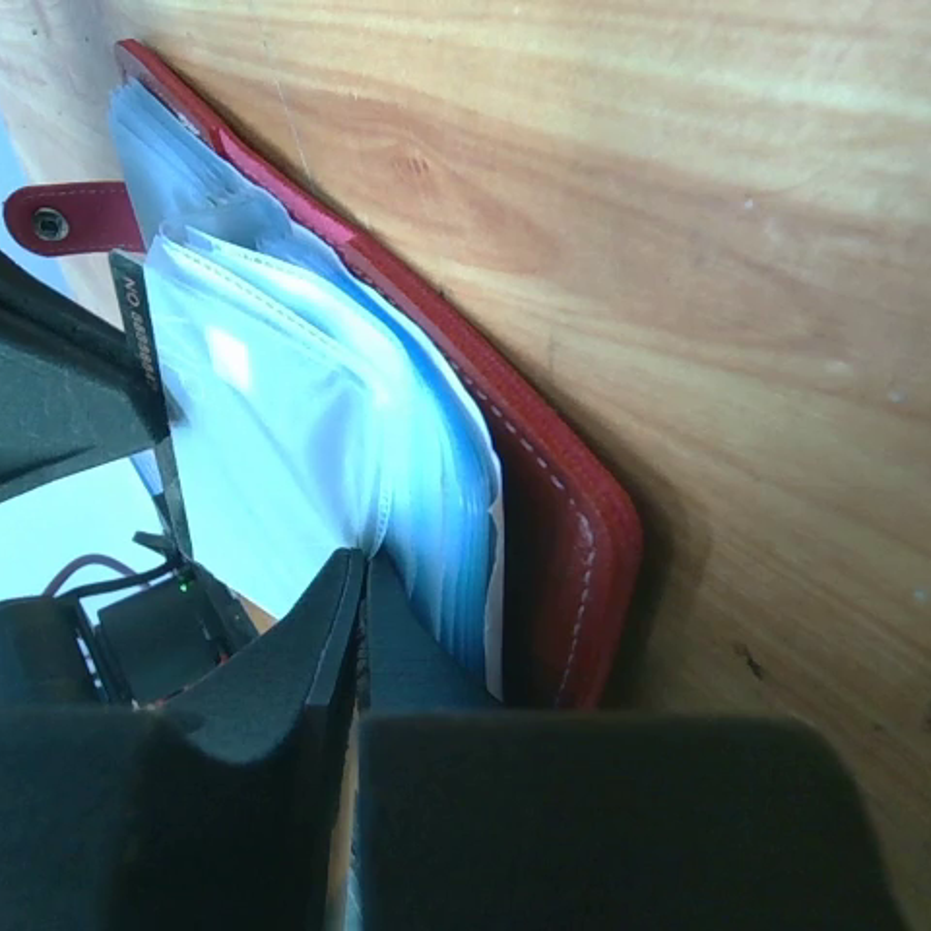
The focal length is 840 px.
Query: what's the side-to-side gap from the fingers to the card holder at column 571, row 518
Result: right by 2.4 centimetres
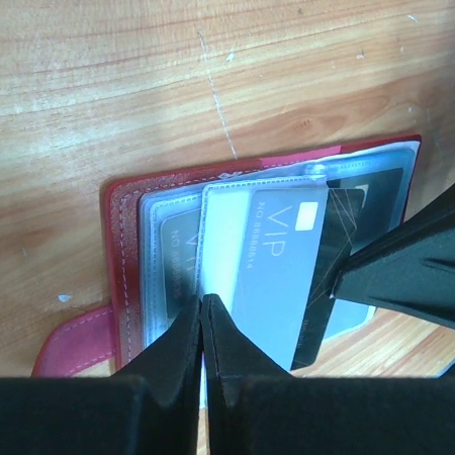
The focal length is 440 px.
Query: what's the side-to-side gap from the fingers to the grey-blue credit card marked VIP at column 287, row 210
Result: right by 3.0 centimetres
